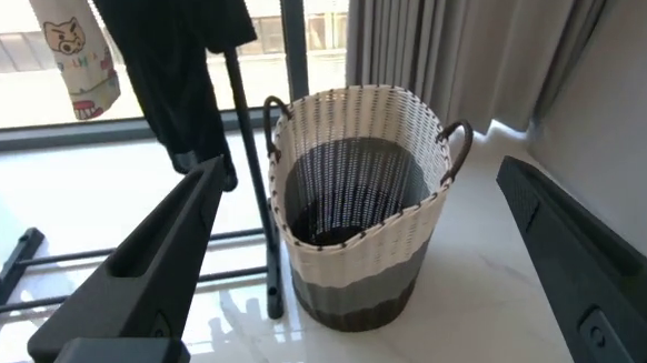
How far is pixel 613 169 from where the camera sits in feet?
3.262

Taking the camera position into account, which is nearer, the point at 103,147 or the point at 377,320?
the point at 377,320

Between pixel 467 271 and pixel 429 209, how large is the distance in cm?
45.9

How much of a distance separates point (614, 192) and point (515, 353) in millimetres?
583

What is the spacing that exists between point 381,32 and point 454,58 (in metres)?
0.255

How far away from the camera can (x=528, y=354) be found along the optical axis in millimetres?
759

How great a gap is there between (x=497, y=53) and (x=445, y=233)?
2.084ft

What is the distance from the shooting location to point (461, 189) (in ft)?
3.746

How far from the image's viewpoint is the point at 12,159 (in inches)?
47.63

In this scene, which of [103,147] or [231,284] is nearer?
[231,284]

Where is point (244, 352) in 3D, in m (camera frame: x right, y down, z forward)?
(-0.172, 0.371, 0.788)

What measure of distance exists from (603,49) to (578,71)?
0.291 feet

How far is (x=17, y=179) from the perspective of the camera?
113.7 centimetres

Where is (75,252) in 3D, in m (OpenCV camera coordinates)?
(-0.655, 0.187, 0.958)

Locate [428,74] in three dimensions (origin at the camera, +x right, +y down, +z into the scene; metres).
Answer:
(0.338, -0.344, 1.143)

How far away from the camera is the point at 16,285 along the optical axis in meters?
0.902

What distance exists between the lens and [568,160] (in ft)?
3.730

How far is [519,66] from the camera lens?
1194mm

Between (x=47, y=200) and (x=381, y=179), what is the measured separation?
3.212ft

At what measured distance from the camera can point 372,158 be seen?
0.927m

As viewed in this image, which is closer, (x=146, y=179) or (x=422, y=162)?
(x=422, y=162)
